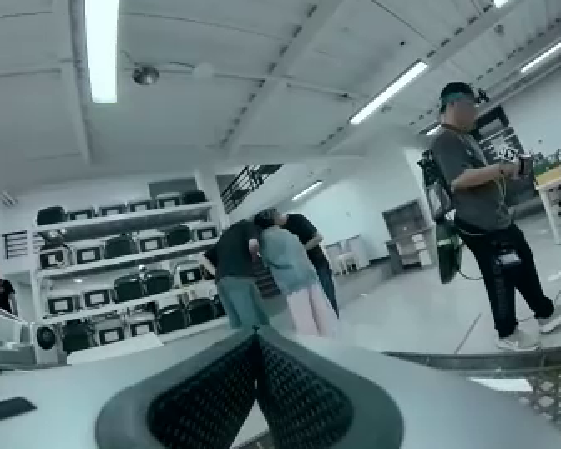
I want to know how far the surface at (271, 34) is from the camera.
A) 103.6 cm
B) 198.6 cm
B
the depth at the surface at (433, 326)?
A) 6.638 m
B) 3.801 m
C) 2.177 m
C
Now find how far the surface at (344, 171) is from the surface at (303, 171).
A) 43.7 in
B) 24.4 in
A
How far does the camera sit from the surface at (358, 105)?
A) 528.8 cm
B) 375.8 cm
B
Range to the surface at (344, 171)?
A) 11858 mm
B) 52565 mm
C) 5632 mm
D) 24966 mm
C
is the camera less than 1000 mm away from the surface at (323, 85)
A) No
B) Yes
A
